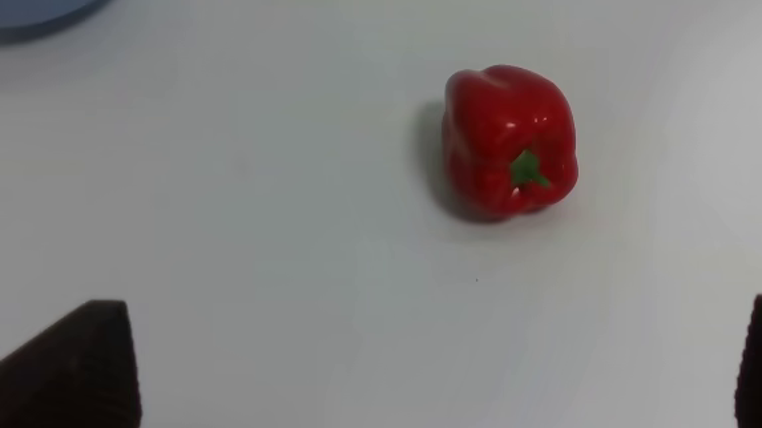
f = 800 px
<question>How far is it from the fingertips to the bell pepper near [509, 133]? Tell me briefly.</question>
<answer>Right now, the bell pepper near [509, 133] is 304 millimetres from the gripper tips.</answer>
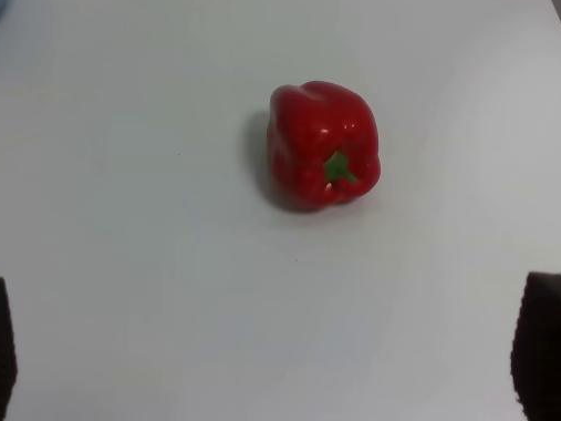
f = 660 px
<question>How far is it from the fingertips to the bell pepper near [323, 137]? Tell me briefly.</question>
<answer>Right now, the bell pepper near [323, 137] is 304 millimetres from the gripper tips.</answer>
